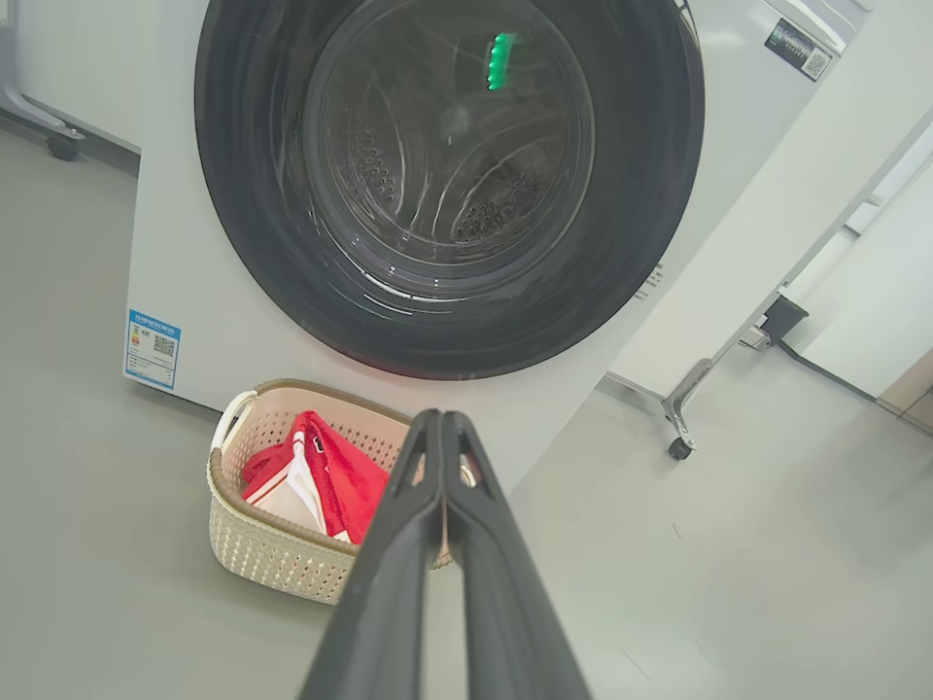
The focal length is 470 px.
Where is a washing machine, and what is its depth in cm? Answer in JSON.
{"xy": [427, 163], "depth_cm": 51.6}
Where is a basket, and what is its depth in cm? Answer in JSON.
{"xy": [284, 555], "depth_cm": 46.0}
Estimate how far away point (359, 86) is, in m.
0.474
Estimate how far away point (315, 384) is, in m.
0.598
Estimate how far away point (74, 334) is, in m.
0.602
